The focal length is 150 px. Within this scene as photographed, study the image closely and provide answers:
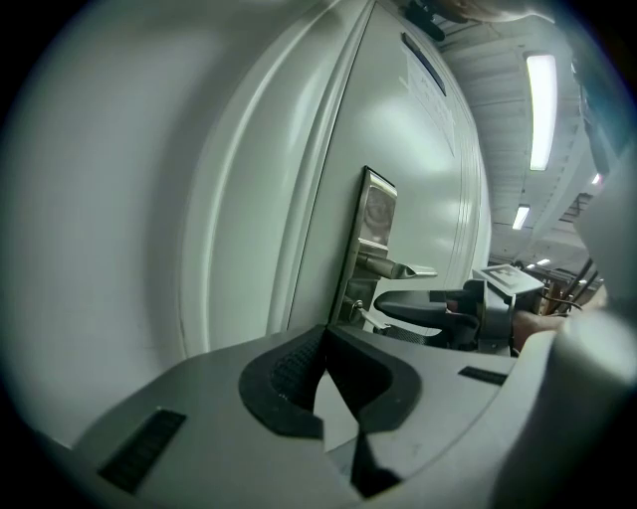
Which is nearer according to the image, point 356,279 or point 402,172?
point 356,279

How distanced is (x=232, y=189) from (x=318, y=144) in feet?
0.340

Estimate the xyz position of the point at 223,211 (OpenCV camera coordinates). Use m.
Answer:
(-0.074, -0.032, 0.099)

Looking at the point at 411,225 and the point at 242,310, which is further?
the point at 411,225

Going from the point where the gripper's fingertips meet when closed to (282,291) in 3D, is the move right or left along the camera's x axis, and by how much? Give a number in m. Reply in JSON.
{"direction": "left", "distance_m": 0.049}

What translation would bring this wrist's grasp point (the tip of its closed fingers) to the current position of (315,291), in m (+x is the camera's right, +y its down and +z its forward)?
(-0.016, -0.007, 0.067)

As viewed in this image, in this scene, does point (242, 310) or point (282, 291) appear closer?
point (242, 310)

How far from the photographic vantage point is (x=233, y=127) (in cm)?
8.5

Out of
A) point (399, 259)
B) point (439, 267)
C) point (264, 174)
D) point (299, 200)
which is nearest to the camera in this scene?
point (264, 174)

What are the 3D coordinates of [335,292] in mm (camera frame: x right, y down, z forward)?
(19, 52, 192)

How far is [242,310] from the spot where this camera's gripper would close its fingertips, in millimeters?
83

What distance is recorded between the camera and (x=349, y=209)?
18.1 centimetres

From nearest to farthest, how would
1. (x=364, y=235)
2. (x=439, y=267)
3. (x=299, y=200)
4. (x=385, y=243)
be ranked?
(x=299, y=200) < (x=364, y=235) < (x=385, y=243) < (x=439, y=267)

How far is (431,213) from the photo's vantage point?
0.304m

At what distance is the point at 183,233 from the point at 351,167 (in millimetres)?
188

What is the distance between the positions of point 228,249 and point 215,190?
0.150 ft

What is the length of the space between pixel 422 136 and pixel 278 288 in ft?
1.367

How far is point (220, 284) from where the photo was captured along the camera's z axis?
0.355 ft

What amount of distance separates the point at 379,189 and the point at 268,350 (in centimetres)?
21.5

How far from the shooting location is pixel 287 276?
15.3 cm

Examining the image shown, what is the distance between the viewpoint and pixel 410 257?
0.281 metres

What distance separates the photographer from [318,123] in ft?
0.446

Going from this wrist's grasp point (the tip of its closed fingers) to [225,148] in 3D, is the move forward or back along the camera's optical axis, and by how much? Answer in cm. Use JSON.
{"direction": "back", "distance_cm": 2.3}

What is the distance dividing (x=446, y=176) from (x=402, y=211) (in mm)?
282

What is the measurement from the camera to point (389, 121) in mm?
194

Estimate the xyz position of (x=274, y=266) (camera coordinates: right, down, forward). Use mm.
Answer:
(-45, 13, 140)

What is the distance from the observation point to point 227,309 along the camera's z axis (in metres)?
0.115
